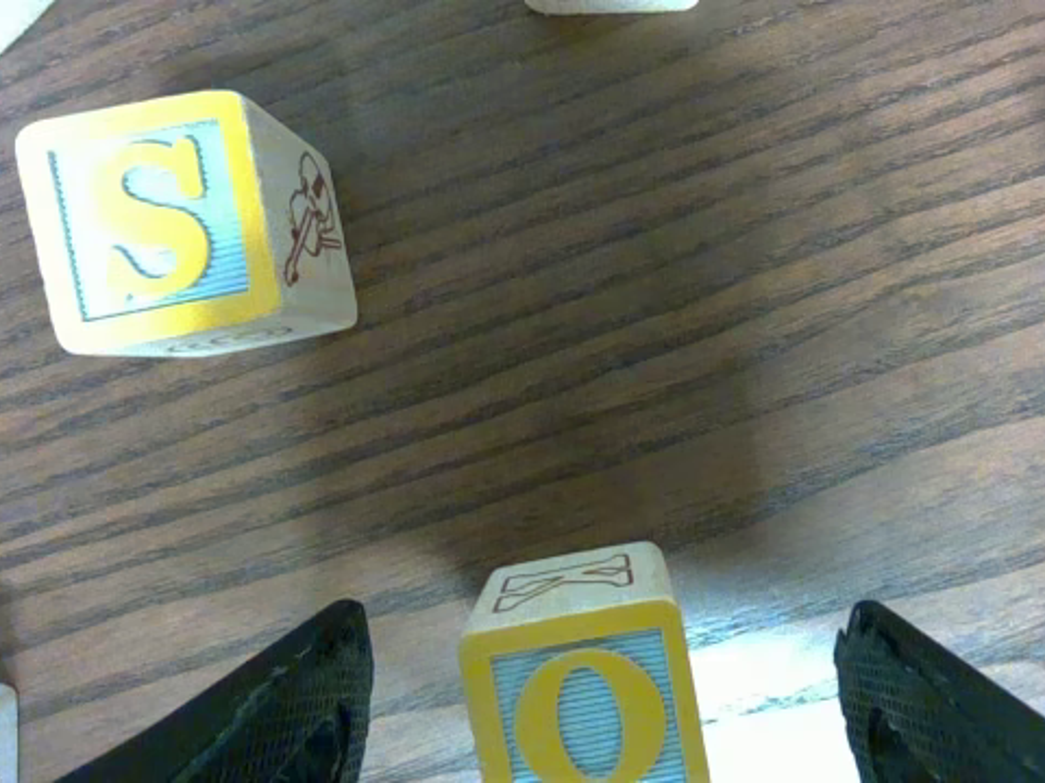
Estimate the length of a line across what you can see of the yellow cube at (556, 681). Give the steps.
True span ≈ 2.9 cm
Endpoints: (466, 697), (687, 658)
Span in the image = sqrt((687 - 466)^2 + (697 - 658)^2) = 224 px
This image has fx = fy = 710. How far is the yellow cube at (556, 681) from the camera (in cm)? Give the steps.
Distance = focal length * true span / span in the image = 710 * 2.9 / 224 = 9.2 cm
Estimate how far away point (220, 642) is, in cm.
12.2
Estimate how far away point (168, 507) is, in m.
0.12
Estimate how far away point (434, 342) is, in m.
0.12
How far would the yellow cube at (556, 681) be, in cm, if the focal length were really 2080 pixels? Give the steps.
Distance = focal length * true span / span in the image = 2080 * 2.9 / 224 = 26.9 cm
